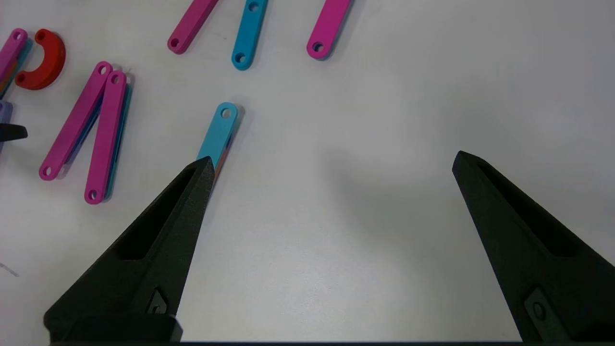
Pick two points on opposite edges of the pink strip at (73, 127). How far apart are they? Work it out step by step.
True span ≈ 12.9 cm
Endpoints: (45, 180), (109, 63)
Apparent span = √((109 - 45)² + (180 - 63)²) = 133 px
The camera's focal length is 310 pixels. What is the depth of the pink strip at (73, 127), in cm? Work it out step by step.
Depth = focal length × true span / apparent span = 310 × 12.9 / 133 = 30.1 cm
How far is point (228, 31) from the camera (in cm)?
29.5
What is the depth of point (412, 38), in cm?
25.6
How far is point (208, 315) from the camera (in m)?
0.26
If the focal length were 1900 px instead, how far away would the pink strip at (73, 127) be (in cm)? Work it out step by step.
Depth = focal length × true span / apparent span = 1900 × 12.9 / 133 = 184.3 cm
